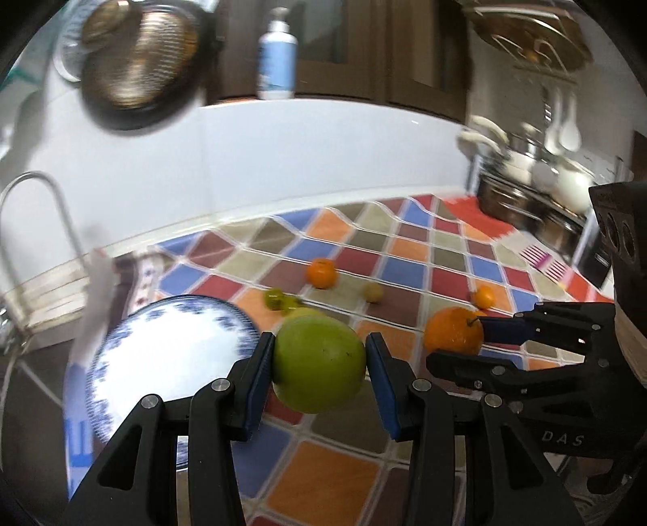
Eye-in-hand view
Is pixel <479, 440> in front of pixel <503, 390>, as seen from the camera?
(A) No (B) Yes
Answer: (B) Yes
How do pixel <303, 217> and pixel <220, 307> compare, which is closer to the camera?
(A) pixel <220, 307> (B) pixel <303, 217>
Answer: (A) pixel <220, 307>
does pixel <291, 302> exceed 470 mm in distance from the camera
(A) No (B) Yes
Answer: (A) No
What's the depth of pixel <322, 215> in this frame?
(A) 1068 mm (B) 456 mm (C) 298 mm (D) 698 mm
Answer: (B) 456 mm
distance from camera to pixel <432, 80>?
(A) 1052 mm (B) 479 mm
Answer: (B) 479 mm
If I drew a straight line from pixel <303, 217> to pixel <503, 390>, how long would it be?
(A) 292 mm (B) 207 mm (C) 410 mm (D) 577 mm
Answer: (C) 410 mm
